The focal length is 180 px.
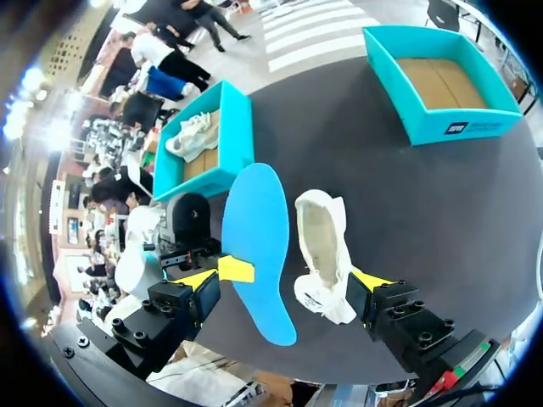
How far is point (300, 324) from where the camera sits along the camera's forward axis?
397 millimetres

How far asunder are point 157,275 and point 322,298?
32.9 centimetres

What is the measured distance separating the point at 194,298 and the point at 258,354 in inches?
23.17

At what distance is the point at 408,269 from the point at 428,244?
0.070 meters

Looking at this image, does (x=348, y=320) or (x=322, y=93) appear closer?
(x=348, y=320)

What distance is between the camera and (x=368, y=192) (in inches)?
13.99

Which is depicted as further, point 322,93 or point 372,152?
point 322,93

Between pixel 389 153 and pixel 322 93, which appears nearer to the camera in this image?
pixel 389 153

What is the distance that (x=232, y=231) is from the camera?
20.1 centimetres

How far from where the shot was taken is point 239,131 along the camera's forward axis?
17.33 inches

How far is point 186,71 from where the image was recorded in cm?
152.9

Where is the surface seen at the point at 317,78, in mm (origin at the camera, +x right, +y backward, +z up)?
(102, -422, 387)

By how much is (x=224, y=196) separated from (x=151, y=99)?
264.8cm

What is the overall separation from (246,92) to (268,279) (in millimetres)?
1928

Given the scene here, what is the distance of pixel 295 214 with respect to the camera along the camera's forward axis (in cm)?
42.7

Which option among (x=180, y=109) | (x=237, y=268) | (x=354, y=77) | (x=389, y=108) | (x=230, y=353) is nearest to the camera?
(x=237, y=268)

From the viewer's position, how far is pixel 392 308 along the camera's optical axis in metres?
0.063

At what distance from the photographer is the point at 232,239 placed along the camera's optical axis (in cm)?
20.1

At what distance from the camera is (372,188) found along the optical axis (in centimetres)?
35.1

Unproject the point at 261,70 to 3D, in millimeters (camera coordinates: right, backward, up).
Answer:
(-240, -1525, 1514)

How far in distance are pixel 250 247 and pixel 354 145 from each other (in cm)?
33.1

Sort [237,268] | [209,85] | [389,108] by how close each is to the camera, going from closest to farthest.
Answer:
[237,268] < [389,108] < [209,85]

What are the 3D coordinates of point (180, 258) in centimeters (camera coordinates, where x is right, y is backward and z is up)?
(-13.4, -19.8, -6.4)
